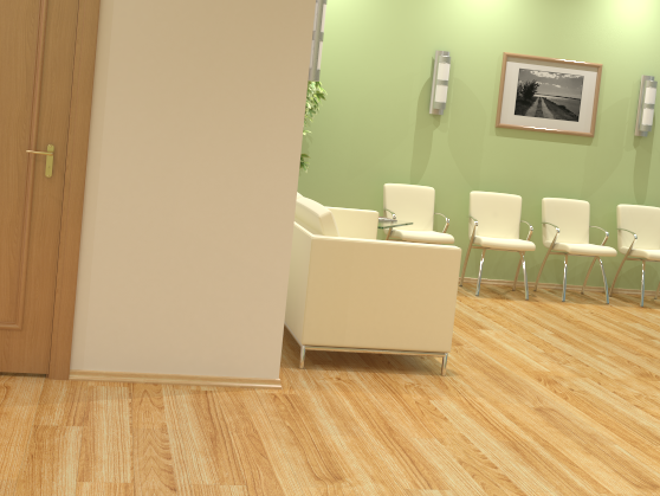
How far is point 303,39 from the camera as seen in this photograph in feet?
17.0

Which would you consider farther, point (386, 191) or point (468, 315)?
point (386, 191)

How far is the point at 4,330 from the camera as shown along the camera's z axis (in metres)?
5.11

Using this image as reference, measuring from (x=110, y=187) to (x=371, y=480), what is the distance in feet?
6.42

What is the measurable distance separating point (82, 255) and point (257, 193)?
0.90 metres

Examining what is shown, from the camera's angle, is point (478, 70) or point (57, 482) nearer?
point (57, 482)

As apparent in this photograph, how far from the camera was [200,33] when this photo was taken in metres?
5.08

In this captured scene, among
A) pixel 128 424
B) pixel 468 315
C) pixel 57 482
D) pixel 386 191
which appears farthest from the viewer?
pixel 386 191

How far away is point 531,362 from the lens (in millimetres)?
6625

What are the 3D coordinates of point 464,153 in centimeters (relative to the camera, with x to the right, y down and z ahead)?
(125, -88, 970)

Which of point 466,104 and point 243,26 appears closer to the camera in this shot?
point 243,26

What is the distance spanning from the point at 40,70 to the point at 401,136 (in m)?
5.03

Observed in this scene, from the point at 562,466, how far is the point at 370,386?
1.34 metres

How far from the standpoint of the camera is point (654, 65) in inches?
392

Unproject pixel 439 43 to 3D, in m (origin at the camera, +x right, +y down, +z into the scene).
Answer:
(1.00, -1.87, 9.51)

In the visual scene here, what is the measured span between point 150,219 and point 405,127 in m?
4.77

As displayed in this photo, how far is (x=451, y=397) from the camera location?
5576 mm

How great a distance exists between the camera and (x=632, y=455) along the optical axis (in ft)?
15.9

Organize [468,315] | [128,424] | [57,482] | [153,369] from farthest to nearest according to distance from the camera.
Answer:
[468,315] → [153,369] → [128,424] → [57,482]

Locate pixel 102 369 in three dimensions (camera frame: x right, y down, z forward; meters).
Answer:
(-1.12, 0.60, 5.22)

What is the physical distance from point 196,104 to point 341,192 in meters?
4.47

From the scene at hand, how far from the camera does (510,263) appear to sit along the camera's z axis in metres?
9.94

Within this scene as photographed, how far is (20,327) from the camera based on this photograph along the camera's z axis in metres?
5.11
